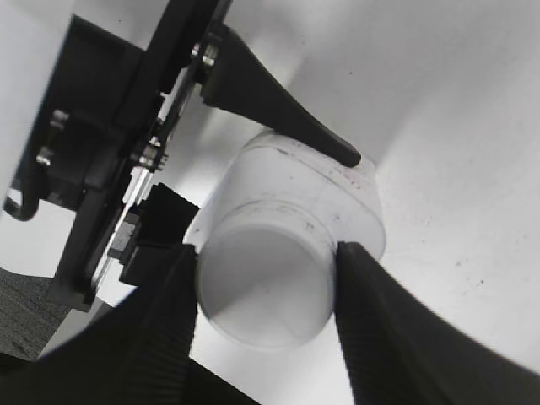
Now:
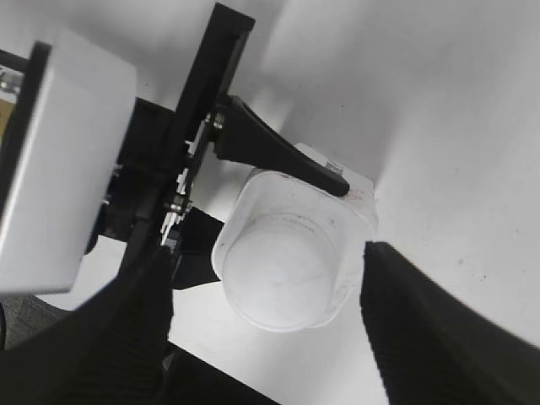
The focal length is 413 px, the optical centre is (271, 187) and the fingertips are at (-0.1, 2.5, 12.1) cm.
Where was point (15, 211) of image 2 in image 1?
out of view
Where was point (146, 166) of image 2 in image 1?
[101, 119]
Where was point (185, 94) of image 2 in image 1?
[162, 26]
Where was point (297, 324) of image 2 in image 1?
[283, 345]
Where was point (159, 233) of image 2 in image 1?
[119, 203]
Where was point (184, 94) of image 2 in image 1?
[161, 25]
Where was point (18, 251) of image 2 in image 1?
out of view
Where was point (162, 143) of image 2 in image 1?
[126, 91]
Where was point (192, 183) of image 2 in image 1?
[169, 137]
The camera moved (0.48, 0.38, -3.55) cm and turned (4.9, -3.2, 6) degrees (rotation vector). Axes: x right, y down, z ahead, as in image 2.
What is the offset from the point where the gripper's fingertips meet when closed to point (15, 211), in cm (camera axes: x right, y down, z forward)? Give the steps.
Same point in image 1: out of view, so can't triangulate
Depth by eye ≈ 10.4 cm
Right of the camera = (x − centre x) × depth ÷ focal length = (15 − 271) × 10.4 ÷ 413 = -6.4 cm
Down from the camera = (y − centre y) × depth ÷ focal length = (211 − 187) × 10.4 ÷ 413 = 0.6 cm
Offset = (right, down, depth) − fingertips = (-6.4, 0.6, 10.4) − (-0.1, 2.5, 12.1) = (-6.3, -1.9, -1.7) cm
Would the fingertips close on that exact spot? no
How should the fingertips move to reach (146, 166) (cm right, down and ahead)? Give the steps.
Same point in image 1: (101, 119)
Lens distortion: small
With the camera's turn undone = (101, 119) rotated by (-4.9, 3.2, -6) degrees = (125, 172)
Disparity in x = 125 − 146 = -21 px
Pixels from centre = 125 − 271 = -146 px
Depth = (focal length × move right − pixels from centre × move ahead) ÷ disparity = (413 × 0.48 − (-146) × (-3.55)) ÷ (-21) = (198.24 − 518.3) ÷ (-21) = -320.06 ÷ (-21) = 15.2 cm
Right of the camera = (x − centre x) × depth ÷ focal length = (146 − 271) × 15.2 ÷ 413 = -4.6 cm
Down from the camera = (y − centre y) × depth ÷ focal length = (166 − 187) × 15.2 ÷ 413 = -0.8 cm
Offset = (right, down, depth) − fingertips = (-4.6, -0.8, 15.2) − (-0.1, 2.5, 12.1) = (-4.5, -3.3, 3.1) cm
Would the fingertips close on that exact spot? no
